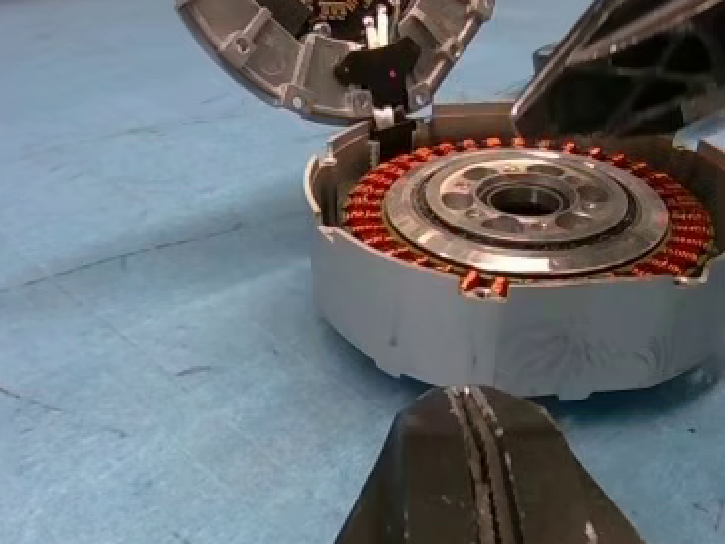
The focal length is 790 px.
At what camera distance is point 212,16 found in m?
0.170

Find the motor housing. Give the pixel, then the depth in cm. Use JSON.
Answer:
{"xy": [535, 287], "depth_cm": 13.0}

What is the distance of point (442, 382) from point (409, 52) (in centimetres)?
8.9

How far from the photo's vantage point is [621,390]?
0.153m

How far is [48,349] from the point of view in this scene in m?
0.172

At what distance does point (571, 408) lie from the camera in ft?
0.487

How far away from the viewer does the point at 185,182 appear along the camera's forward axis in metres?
0.249

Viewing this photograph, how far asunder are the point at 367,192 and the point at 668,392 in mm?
76

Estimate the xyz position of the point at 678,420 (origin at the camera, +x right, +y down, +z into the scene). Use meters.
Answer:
(0.060, 0.028, 0.145)

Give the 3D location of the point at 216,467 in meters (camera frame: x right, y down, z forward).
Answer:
(-0.026, 0.035, 0.137)

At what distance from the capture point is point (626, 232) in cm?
15.5

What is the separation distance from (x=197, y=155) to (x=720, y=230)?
17.0 cm

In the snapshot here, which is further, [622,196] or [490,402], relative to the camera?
[622,196]

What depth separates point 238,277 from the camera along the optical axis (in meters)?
0.197

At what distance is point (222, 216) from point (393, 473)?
16.0 cm

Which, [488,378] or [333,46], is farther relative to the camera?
[333,46]

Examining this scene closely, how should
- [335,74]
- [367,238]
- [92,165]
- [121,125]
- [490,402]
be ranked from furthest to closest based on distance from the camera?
[121,125]
[92,165]
[335,74]
[367,238]
[490,402]

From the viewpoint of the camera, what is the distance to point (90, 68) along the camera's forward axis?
0.362 meters
